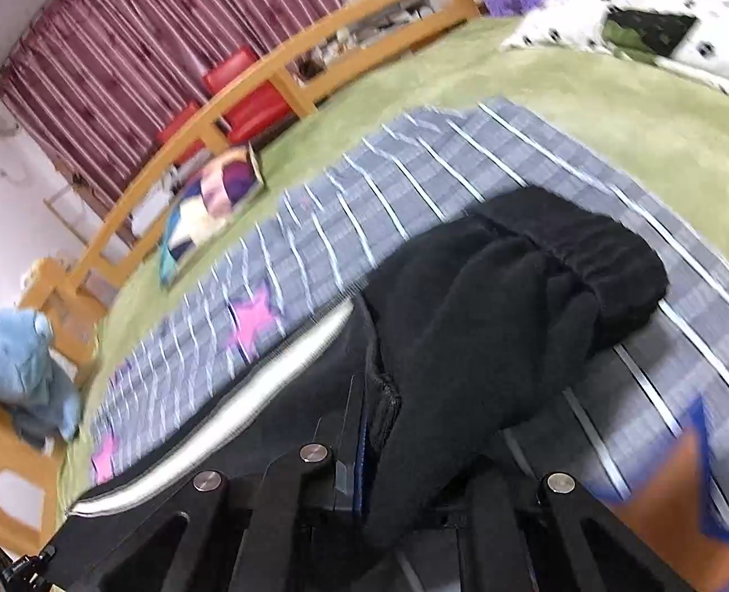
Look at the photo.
From where the picture was taken, point (291, 515) is about 5.7 centimetres away.
From where the picture was taken, point (140, 207) is about 178.8 centimetres away.
From where the picture was taken, point (325, 54) is about 143.8 centimetres away.
From where the picture was taken, point (378, 239) is about 37.1 centimetres away.
